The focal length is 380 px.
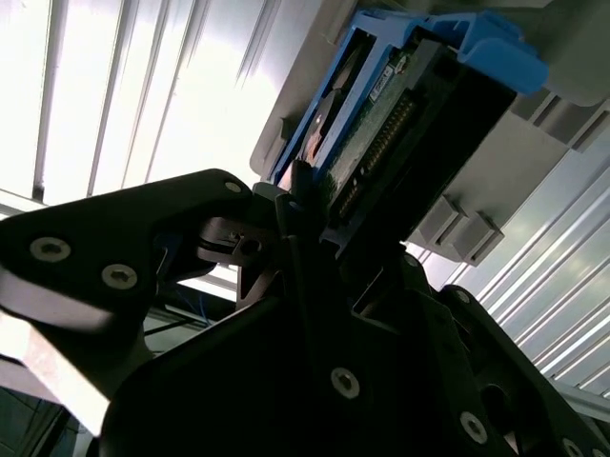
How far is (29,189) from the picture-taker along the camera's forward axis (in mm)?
297

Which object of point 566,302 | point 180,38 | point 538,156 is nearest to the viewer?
point 180,38

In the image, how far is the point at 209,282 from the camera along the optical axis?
0.34 metres

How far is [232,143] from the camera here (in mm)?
279

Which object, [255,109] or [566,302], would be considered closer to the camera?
[255,109]

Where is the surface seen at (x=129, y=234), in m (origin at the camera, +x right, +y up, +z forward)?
(-0.037, -0.002, 0.079)

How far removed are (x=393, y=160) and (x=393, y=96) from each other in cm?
1.8

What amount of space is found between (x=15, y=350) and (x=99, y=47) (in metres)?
0.23

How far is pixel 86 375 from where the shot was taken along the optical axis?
0.205 feet

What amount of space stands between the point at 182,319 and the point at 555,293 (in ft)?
3.71

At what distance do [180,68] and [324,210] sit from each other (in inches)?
7.24

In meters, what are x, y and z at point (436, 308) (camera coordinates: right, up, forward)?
(0.034, -0.021, 0.096)

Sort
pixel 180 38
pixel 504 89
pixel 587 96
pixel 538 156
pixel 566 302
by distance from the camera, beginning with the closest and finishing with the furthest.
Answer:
pixel 504 89, pixel 587 96, pixel 180 38, pixel 538 156, pixel 566 302

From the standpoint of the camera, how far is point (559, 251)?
13.21 inches

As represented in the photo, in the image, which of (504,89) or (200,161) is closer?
(504,89)

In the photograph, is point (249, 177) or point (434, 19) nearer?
point (434, 19)

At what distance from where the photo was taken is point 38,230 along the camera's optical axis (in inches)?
2.76

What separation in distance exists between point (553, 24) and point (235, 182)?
0.11m

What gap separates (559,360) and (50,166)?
20.96 inches

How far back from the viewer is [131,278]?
70 mm

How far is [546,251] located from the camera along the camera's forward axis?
336 millimetres

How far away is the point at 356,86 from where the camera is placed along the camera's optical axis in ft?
0.47

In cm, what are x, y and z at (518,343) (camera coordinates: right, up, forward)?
(22.9, -12.6, 40.1)
